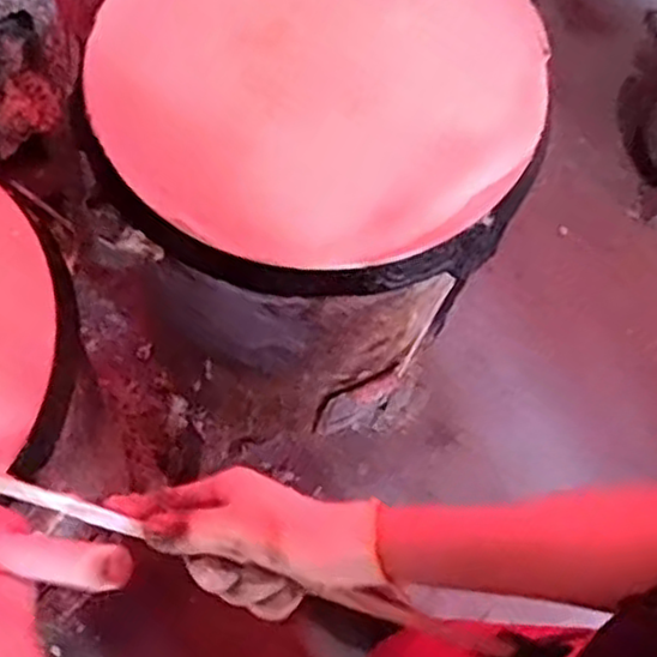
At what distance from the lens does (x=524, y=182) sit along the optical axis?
70.0 cm

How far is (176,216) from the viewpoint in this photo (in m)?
0.66

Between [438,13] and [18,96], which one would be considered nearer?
[438,13]

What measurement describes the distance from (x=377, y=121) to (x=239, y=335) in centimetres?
24.2

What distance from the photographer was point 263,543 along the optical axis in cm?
47.3

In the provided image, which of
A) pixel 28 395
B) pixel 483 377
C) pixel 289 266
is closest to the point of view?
pixel 28 395

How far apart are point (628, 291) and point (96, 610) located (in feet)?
3.74

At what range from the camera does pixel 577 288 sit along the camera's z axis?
5.485ft

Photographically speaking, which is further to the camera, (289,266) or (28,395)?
(289,266)

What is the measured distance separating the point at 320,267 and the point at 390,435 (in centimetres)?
85.4

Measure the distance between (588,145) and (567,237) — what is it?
0.27 metres

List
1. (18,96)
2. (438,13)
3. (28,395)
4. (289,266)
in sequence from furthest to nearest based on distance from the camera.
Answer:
(18,96) > (438,13) > (289,266) > (28,395)

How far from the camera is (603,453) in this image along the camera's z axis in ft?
5.12

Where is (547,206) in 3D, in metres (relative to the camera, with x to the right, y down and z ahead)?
(0.416, -0.230, 1.738)

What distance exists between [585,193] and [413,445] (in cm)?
67.0

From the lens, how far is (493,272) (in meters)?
1.62

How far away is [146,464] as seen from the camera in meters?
1.11

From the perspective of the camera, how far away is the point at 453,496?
4.775ft

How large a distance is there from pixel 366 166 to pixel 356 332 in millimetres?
177

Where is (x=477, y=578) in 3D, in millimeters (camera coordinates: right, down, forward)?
(81, 140, 475)

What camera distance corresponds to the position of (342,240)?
0.68 metres

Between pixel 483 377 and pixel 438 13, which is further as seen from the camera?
pixel 483 377

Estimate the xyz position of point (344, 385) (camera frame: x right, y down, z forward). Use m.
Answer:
(0.015, 0.066, 0.953)
